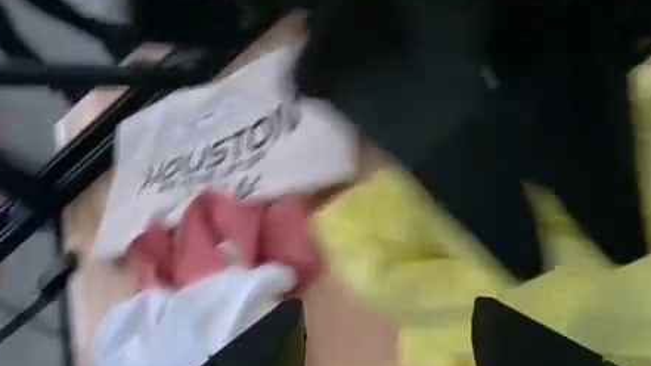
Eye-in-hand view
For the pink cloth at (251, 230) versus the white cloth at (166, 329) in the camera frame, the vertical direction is up.
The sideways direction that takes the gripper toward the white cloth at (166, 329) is left.
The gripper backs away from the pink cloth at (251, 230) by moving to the right.
